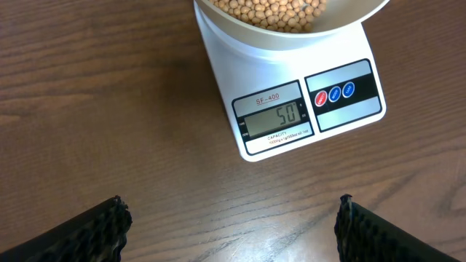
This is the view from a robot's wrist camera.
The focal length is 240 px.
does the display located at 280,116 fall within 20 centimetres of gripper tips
yes
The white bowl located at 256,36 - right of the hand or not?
yes
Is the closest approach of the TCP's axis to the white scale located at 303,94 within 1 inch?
no
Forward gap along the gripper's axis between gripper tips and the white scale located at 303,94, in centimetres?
14.6 centimetres
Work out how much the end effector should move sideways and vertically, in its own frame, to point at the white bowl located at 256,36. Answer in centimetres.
right by 1.5 centimetres; up by 6.0 centimetres
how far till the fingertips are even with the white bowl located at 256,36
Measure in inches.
3.7 inches
